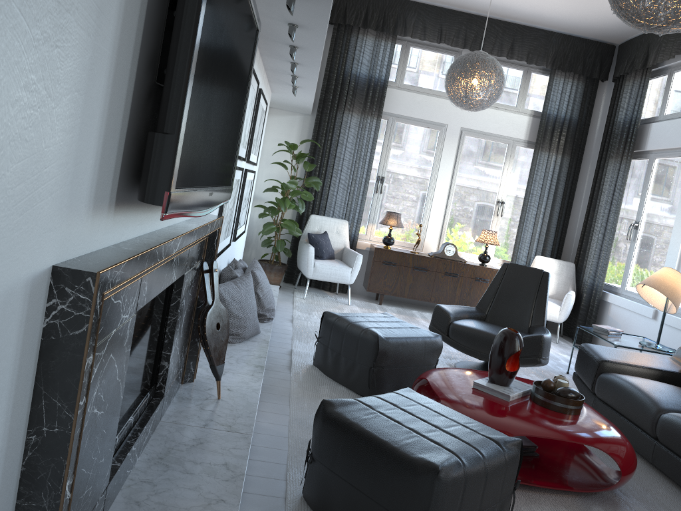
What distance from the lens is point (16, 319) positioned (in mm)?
899

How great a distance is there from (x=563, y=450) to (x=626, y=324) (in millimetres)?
3074

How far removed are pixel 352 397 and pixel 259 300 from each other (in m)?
1.04

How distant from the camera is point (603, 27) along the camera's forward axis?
6162 millimetres

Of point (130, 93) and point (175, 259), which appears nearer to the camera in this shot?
point (130, 93)

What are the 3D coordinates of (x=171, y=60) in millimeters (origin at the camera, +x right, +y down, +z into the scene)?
(-363, -369, 1268)

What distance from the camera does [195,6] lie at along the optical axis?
4.05 feet

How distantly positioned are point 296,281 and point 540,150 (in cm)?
312

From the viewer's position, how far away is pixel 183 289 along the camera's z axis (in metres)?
2.22

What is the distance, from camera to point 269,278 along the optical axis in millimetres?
6046

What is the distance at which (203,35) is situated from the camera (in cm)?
132

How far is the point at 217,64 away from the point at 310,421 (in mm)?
1899

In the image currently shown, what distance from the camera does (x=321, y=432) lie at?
6.85 feet

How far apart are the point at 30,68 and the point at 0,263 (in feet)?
0.89

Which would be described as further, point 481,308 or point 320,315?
point 320,315

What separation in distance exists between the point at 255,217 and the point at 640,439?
4.48 m

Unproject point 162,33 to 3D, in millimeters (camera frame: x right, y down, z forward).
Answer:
(-429, -477, 1420)

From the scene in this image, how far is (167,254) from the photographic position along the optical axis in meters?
1.57

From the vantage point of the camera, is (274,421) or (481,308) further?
(481,308)

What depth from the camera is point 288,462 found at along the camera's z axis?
241 cm

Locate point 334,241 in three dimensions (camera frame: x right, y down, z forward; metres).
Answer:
(-0.06, 0.11, 6.40)

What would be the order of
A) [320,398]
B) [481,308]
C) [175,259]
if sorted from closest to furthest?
[175,259] → [320,398] → [481,308]

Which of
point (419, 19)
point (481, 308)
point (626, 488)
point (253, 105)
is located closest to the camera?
point (626, 488)
